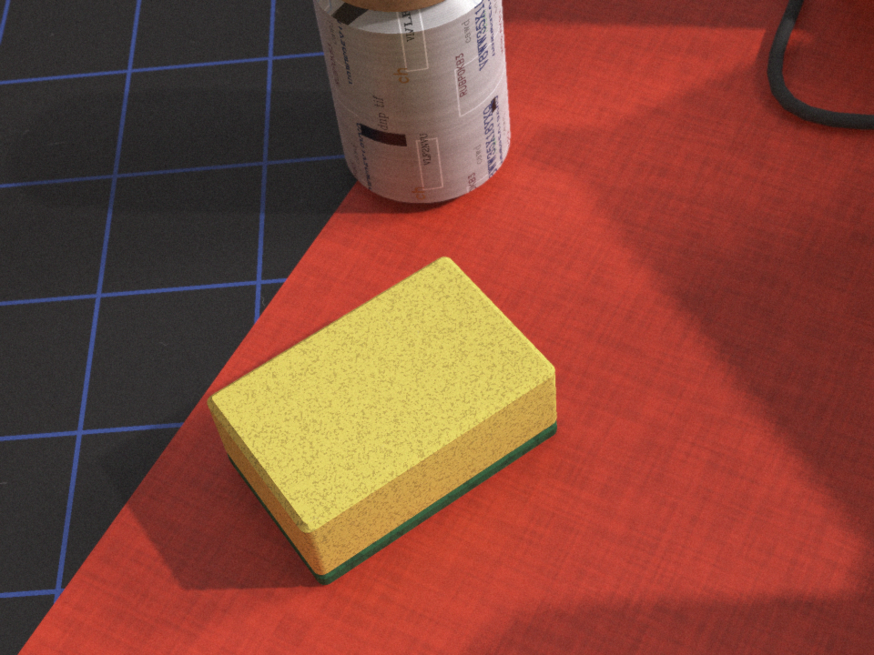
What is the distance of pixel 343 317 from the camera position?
17.82 inches

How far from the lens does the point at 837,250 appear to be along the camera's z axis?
49.8cm

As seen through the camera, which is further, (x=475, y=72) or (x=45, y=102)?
(x=45, y=102)

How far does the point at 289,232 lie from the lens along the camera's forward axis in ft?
1.724

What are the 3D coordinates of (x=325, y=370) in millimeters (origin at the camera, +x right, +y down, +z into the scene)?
(-35, 14, 440)

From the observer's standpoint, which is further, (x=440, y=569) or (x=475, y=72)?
(x=475, y=72)

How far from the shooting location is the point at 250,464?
0.426 metres

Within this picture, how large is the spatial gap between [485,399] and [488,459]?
0.026m

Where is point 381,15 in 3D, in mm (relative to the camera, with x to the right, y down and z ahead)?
(-18, -101, 454)

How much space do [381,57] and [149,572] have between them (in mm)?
182

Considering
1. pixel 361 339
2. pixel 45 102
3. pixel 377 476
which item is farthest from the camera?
pixel 45 102

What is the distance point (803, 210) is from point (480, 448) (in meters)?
0.161

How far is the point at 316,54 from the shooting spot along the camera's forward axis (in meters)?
0.582

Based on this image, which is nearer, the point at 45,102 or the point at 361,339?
the point at 361,339

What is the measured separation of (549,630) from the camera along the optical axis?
42.2 centimetres

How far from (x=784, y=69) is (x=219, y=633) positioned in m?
0.306

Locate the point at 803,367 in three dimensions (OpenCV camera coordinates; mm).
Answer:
(122, 13, 470)

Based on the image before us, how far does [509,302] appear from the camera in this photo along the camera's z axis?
19.55 inches

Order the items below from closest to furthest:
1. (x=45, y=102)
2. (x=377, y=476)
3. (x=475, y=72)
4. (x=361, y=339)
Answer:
(x=377, y=476) → (x=361, y=339) → (x=475, y=72) → (x=45, y=102)

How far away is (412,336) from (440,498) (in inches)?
2.05

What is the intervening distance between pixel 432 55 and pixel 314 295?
9.8cm

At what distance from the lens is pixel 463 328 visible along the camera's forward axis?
445 mm

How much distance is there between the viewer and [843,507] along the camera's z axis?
1.437ft
